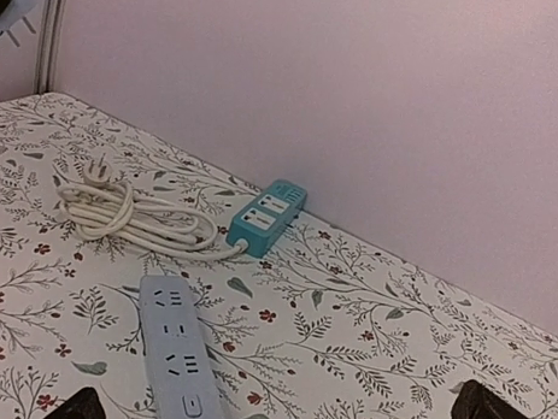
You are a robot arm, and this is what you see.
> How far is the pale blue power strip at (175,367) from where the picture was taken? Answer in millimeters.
roughly 276 mm
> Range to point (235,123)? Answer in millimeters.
roughly 604 mm
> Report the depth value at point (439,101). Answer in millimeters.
roughly 476 mm
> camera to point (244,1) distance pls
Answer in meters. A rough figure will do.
roughly 0.53 m
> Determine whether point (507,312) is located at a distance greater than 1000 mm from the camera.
no
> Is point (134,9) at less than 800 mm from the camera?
yes
